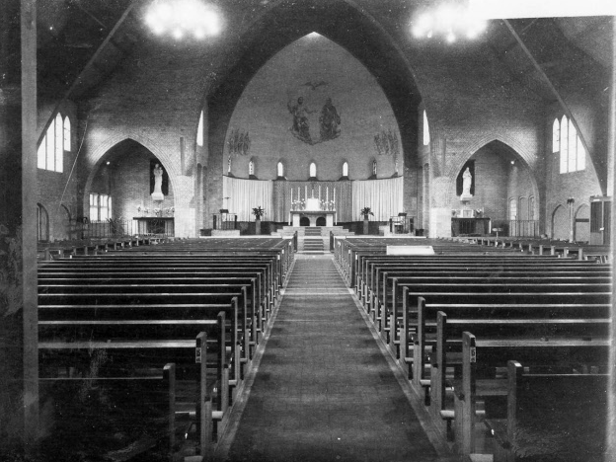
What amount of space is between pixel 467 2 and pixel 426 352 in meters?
11.9

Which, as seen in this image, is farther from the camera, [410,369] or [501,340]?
[410,369]

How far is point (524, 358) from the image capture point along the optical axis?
3212 mm

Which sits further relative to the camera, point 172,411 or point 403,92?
point 403,92

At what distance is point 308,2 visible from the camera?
2363cm

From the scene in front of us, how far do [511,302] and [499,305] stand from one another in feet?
1.99

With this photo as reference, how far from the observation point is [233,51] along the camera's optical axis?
76.0 ft

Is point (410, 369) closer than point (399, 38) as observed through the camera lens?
Yes

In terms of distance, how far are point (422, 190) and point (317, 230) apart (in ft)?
19.7

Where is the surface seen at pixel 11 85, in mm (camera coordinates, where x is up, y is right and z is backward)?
(886, -1805, -3075)

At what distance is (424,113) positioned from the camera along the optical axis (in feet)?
81.5

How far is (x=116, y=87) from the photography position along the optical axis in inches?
899

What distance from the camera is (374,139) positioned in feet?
98.6

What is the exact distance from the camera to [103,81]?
22.8 metres

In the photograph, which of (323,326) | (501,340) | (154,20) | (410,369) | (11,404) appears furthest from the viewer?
(154,20)

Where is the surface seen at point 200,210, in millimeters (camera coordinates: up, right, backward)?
(994, -5259, -24833)

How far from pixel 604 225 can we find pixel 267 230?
18.9 m

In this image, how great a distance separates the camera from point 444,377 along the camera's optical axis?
360cm

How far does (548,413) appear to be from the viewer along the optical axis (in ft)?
7.86

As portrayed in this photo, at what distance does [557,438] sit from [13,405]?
9.67ft

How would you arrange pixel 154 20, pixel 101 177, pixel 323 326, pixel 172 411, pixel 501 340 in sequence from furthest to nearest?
pixel 101 177
pixel 154 20
pixel 323 326
pixel 501 340
pixel 172 411

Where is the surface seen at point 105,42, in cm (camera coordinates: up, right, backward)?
(677, -730, -1819)

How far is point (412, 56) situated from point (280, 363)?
1976 cm
